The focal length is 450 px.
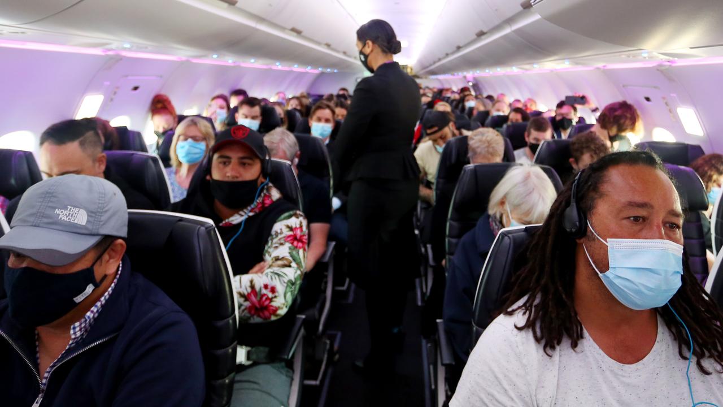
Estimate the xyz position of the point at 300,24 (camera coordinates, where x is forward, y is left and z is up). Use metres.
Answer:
(6.68, 0.89, 2.63)

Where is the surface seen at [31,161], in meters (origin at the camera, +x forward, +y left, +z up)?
(3.08, 2.24, 0.28)

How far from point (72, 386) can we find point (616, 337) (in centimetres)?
159

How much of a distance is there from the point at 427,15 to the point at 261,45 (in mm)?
4053

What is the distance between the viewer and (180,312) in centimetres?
145

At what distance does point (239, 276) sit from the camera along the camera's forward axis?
202cm

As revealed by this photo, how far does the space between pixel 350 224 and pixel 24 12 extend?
2464 mm

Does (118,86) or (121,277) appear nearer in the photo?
(121,277)

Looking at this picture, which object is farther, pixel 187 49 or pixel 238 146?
pixel 187 49

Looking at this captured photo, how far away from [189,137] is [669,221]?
328 centimetres

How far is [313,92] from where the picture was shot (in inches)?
958

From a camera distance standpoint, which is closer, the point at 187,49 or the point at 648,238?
the point at 648,238

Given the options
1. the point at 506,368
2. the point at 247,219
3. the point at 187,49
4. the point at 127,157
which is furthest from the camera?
the point at 187,49

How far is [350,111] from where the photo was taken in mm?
2881

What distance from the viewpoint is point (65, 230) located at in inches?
52.8

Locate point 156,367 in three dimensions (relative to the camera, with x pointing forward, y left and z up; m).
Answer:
(1.32, 0.60, -0.48)

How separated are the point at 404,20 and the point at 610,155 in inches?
379

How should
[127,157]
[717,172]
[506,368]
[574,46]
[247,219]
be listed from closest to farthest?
[506,368]
[247,219]
[127,157]
[717,172]
[574,46]

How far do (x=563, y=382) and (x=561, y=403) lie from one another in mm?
56

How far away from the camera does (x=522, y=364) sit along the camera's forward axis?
4.16 ft

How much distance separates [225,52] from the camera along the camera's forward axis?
22.4 ft

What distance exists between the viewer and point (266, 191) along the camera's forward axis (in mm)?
2391

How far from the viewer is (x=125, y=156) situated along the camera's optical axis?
2789mm
